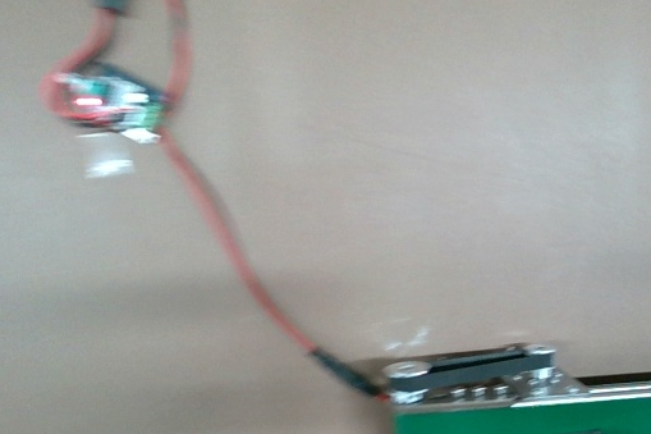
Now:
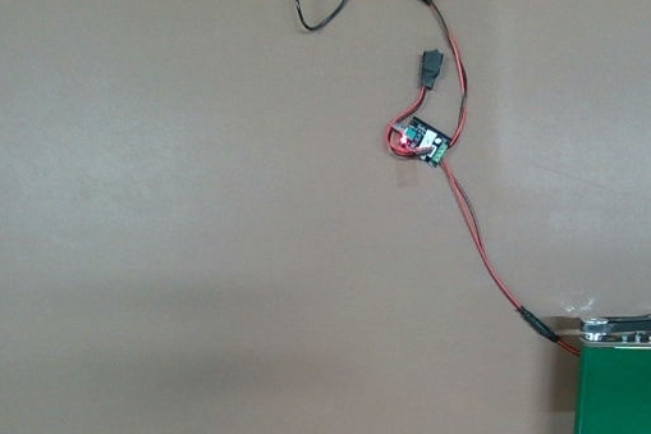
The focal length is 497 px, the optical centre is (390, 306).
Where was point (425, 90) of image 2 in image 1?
[108, 15]
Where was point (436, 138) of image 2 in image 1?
[141, 95]
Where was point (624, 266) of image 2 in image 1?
[467, 276]
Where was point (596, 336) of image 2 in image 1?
[412, 395]
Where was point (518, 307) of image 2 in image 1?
[312, 349]
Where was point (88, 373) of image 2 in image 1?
out of view
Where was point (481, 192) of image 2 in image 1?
[230, 176]
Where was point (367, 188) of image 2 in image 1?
[44, 181]
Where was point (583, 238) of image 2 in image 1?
[399, 237]
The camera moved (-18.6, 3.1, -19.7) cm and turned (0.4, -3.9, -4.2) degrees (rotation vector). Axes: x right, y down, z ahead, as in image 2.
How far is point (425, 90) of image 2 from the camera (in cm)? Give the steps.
In image 1: (108, 15)
Lens distortion: small
Without the rotation = (108, 15) rotated by (-0.4, 3.9, 4.2) degrees = (173, 11)
Shift in x = 173 - 425 = -252 px
Pixels from centre = 173 - 390 = -217 px
Depth = (focal length * move right - pixels from centre * move ahead) / shift = (497 * (-18.6) - (-217) * (-19.7)) / (-252) = (-9244.2 - 4274.9) / (-252) = -13519.1 / (-252) = 53.6 cm
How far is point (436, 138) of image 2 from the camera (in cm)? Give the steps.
In image 1: (141, 95)
Lens distortion: small
Without the rotation = (141, 95) rotated by (-0.4, 3.9, 4.2) degrees = (198, 89)
Shift in x = 198 - 436 = -238 px
Pixels from centre = 198 - 390 = -192 px
Depth = (focal length * move right - pixels from centre * move ahead) / shift = (497 * (-18.6) - (-192) * (-19.7)) / (-238) = (-9244.2 - 3782.4) / (-238) = -13026.6 / (-238) = 54.7 cm
